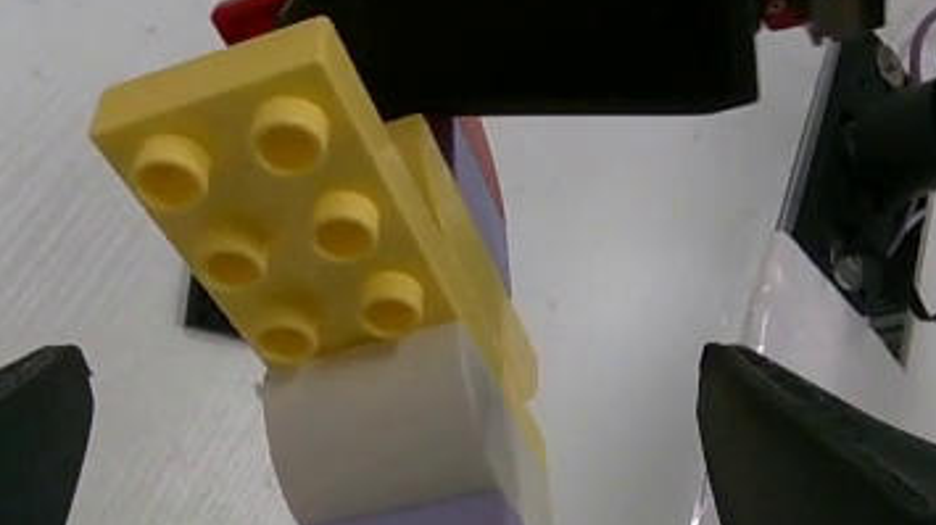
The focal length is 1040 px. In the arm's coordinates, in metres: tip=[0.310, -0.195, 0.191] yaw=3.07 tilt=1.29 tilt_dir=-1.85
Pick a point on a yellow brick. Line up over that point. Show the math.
Yellow brick: pixel (257, 154)
Going straight down, the gripper lands at: (386, 367)
Gap right in the picture ≈ -0.032 m
Gap up in the picture ≈ 0.018 m
Picture right, in the arm's axes = (cos(yaw), sin(yaw)) = (cos(3.07), sin(3.07)) = (-0.997, 0.072)
Picture up, in the arm's axes = (-sin(yaw), cos(yaw)) = (-0.072, -0.997)
Move = gap right × picture right + gap up × picture up = -0.032 × (-0.997, 0.072) + 0.018 × (-0.072, -0.997) = (0.031, -0.020) m
Target = tip + move = (0.310, -0.195) + (0.031, -0.020) = (0.341, -0.215) m
Length of the move = √(0.031² + (-0.020)²) = 0.037 m
Already lined up (within 0.02 m)? 0.037 ≥ 0.02, so no
